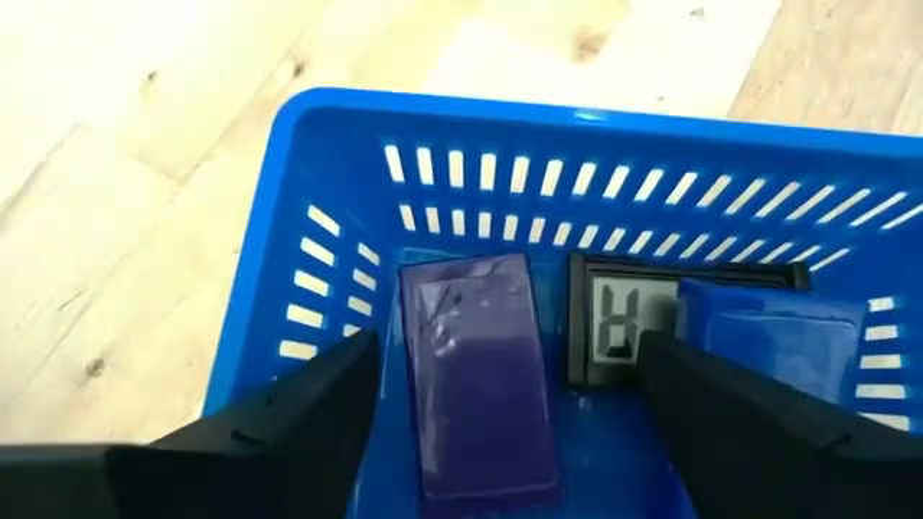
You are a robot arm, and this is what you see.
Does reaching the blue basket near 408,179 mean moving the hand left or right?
Left
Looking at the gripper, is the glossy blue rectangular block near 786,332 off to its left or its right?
Right
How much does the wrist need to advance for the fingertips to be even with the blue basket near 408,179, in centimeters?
2.1 centimeters
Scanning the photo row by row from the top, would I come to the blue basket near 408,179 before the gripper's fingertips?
Yes
